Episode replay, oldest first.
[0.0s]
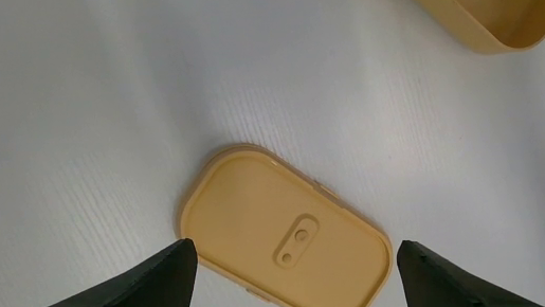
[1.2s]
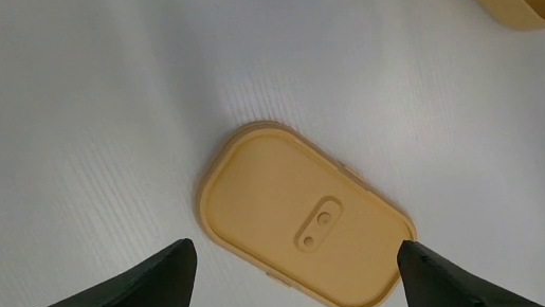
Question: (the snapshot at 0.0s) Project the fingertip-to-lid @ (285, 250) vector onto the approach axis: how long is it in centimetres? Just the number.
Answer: 10.0

